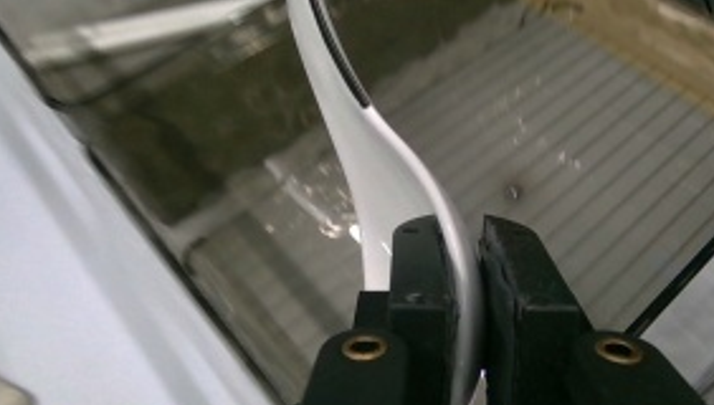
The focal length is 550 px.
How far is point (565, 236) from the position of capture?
8.73 inches

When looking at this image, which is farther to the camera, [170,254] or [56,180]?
[56,180]

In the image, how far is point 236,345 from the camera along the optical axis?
0.692 ft

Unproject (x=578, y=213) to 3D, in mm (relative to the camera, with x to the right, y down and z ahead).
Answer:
(95, 5, 227)

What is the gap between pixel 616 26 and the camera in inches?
11.15

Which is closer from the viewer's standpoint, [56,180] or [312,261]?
[312,261]

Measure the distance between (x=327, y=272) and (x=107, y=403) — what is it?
3.66 inches

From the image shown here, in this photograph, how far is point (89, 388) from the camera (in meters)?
0.208

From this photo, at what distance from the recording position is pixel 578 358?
0.217 ft

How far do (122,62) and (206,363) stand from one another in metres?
0.175

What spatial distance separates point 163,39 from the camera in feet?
1.009

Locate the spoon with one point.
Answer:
[358, 130]

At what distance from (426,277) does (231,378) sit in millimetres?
143

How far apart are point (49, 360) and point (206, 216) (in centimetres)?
8.0

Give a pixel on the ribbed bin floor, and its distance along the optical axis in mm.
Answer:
(631,145), 245 mm

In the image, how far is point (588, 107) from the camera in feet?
0.859

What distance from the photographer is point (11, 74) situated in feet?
1.020

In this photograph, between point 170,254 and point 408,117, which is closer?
point 170,254

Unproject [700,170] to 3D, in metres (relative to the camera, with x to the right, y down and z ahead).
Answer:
(0.153, -0.014, 0.232)
